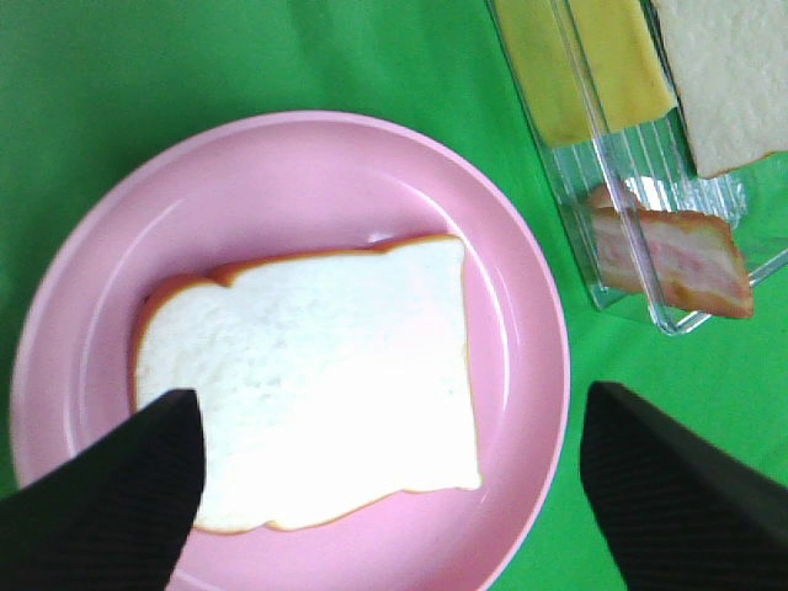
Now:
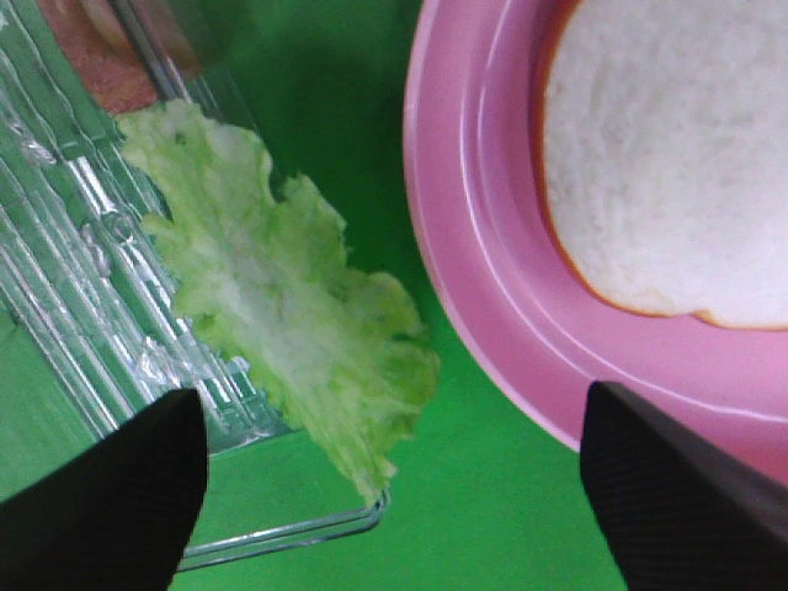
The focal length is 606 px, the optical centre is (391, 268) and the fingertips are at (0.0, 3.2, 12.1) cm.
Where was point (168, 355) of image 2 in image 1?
out of view
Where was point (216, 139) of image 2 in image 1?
out of view
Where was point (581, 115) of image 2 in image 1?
[166, 386]
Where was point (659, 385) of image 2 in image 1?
[236, 588]
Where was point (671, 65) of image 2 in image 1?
[224, 350]
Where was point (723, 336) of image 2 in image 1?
[285, 538]
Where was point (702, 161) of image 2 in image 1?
[253, 411]
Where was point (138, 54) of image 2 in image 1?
out of view
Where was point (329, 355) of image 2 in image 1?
out of view
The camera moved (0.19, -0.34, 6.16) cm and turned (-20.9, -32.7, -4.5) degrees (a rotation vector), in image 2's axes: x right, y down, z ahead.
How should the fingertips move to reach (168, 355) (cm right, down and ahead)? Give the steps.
In image 1: out of view, so can't triangulate
Depth by eye ≈ 21.9 cm
Right of the camera = (x - centre x) × depth / focal length = (168 - 391) × 21.9 / 606 = -8.1 cm
Down from the camera = (y - centre y) × depth / focal length = (355 - 268) × 21.9 / 606 = 3.1 cm
Offset = (right, down, depth) - fingertips = (-8.1, 3.1, 21.9) - (0.0, 3.2, 12.1) = (-8.1, -0.1, 9.8) cm
Between the fingers? no
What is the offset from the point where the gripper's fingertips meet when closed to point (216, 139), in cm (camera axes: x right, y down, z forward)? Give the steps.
In image 1: out of view, so can't triangulate
Depth by eye ≈ 13.7 cm
Right of the camera = (x - centre x) × depth / focal length = (216 - 391) × 13.7 / 606 = -4.0 cm
Down from the camera = (y - centre y) × depth / focal length = (139 - 268) × 13.7 / 606 = -2.9 cm
Offset = (right, down, depth) - fingertips = (-4.0, -2.9, 13.7) - (0.0, 3.2, 12.1) = (-4.0, -6.1, 1.6) cm
Between the fingers? no
